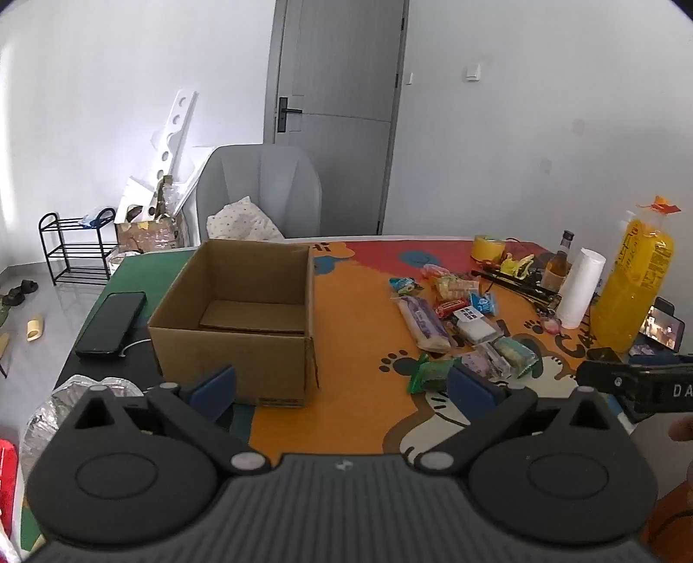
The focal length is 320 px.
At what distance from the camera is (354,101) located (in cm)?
187.6

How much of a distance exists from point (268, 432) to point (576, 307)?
0.555 meters

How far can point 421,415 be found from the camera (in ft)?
1.092

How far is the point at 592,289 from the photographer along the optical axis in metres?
0.465

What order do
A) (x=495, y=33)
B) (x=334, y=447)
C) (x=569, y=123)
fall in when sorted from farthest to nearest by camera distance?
(x=495, y=33), (x=569, y=123), (x=334, y=447)

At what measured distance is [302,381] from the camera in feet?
0.975

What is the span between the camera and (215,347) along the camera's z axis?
0.271 metres

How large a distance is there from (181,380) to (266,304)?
207mm

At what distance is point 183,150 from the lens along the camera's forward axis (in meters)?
1.714

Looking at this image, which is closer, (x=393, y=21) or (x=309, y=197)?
(x=309, y=197)

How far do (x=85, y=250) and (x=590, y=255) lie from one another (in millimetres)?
2674

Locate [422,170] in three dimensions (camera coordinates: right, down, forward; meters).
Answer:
(0.459, -0.700, 1.759)

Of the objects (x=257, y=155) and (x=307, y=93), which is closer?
(x=257, y=155)

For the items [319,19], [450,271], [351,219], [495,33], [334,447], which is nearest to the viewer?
[334,447]

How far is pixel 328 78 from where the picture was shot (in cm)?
175.6

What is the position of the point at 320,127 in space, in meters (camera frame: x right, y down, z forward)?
(-0.150, -1.067, 1.915)

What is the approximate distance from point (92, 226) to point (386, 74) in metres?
2.108

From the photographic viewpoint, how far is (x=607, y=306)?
1.510 feet

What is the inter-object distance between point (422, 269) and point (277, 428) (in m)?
0.440

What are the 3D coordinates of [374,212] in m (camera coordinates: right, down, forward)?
(0.231, -0.573, 2.325)

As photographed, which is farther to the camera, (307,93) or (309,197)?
(307,93)

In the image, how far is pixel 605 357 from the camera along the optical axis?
0.413m

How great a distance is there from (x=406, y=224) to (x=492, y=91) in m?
1.061
